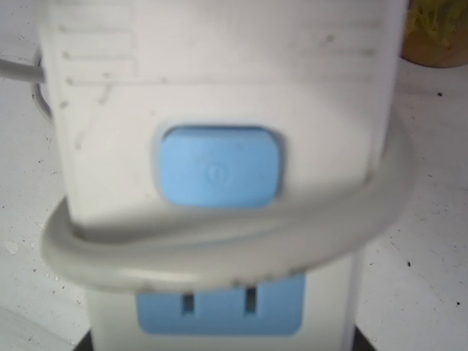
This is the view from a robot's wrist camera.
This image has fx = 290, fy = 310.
Question: gripper aperture needed for the blue button seen at (220, 165)?
Answer: 1.5 cm

Question: longest dimension the blue button seen at (220, 165)
Answer: 2.3 cm

